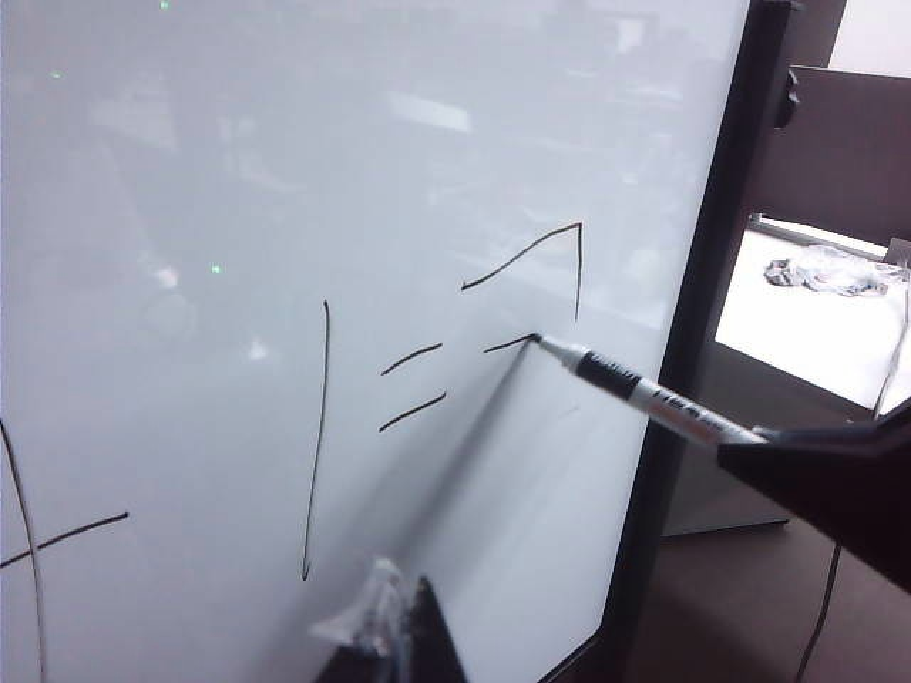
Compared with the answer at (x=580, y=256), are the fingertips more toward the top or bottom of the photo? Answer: bottom
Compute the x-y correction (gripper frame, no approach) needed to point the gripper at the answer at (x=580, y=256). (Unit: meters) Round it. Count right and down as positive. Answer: [0.06, 0.04]
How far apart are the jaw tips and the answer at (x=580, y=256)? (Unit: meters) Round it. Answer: 0.26
